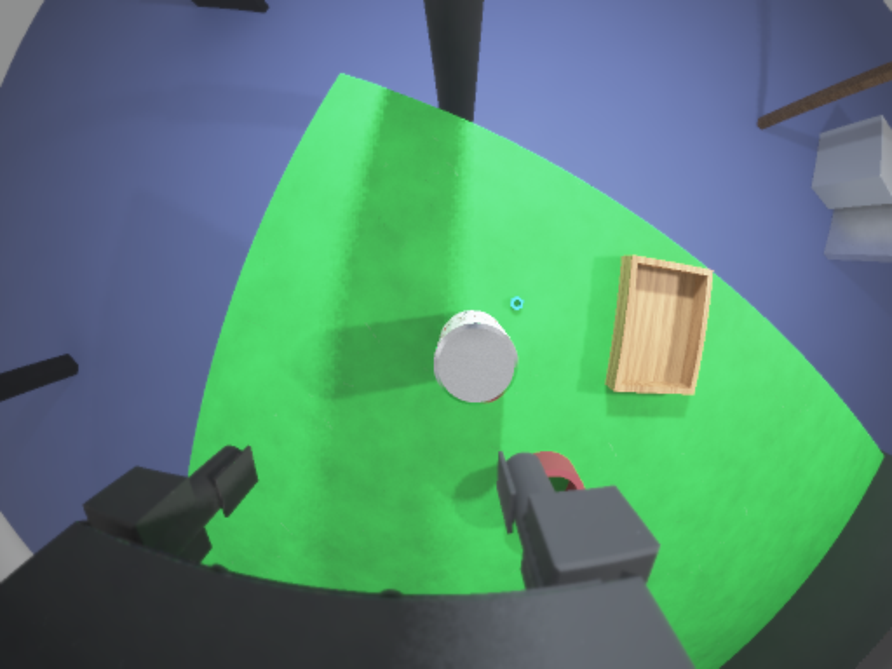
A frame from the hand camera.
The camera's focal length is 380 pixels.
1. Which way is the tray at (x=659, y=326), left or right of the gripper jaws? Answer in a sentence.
Pretty sure it's right.
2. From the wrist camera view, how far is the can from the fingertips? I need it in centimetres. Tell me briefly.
Looks like 20.5 cm.
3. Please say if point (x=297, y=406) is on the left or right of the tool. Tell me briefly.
Left for point (x=297, y=406).
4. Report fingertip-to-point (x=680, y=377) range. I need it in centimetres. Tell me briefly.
Estimated at 44.9 cm.
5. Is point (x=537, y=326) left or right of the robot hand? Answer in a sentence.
The answer is right.
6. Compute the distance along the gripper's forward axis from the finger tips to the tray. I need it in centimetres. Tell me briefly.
Roughly 29.6 cm ahead of the tips.
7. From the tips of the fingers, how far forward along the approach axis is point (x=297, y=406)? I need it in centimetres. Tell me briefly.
31.8 cm or so.
